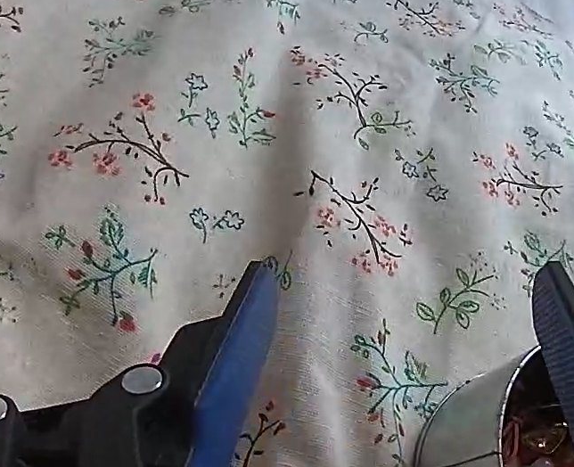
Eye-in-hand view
Determine the distance from the point at x=295, y=293 to the point at x=367, y=260. [cm] A rough figure will do.
about 4 cm

Determine the distance from the point at x=38, y=0 to the point at x=380, y=352. [cm] A rough figure will do.
about 23 cm

Determine the distance from the point at x=19, y=192 to the point at x=241, y=232. [cm] A rough figure will do.
about 9 cm

